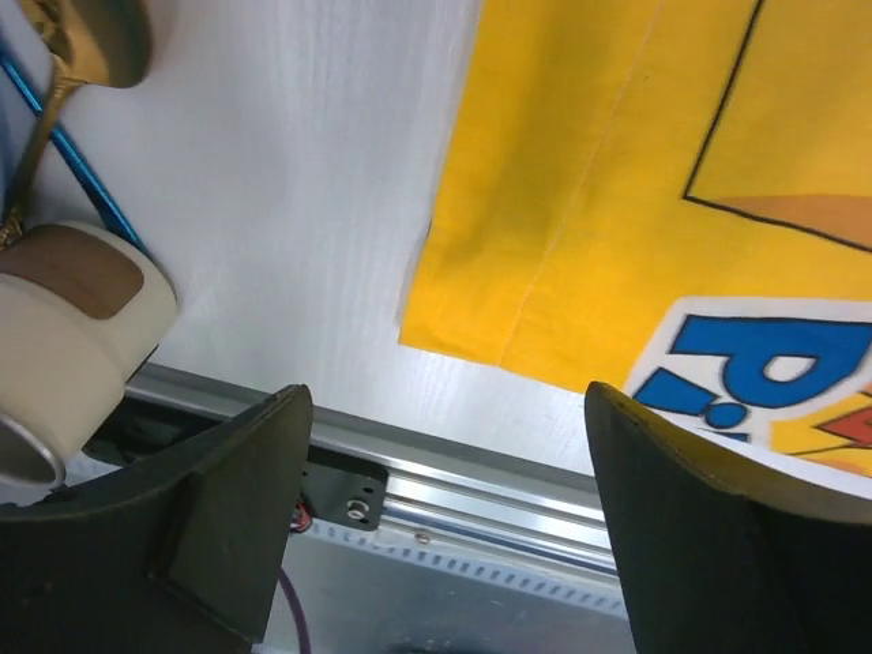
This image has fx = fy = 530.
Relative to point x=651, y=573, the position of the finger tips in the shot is higher.
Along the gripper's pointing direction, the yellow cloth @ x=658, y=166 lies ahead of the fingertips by 57 millimeters.
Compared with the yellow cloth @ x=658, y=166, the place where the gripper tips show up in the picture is lower.
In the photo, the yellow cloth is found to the right of the gripper.
